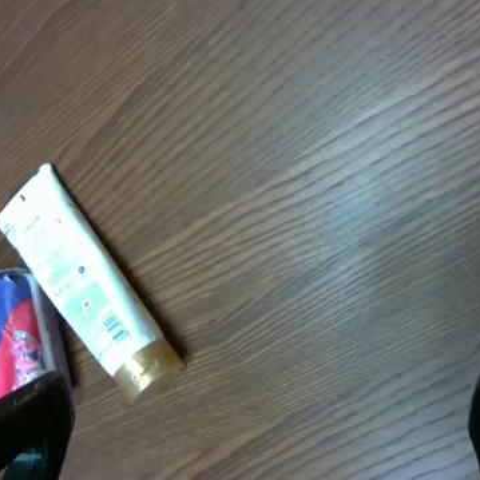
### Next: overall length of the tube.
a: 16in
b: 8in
b

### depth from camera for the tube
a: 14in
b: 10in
a

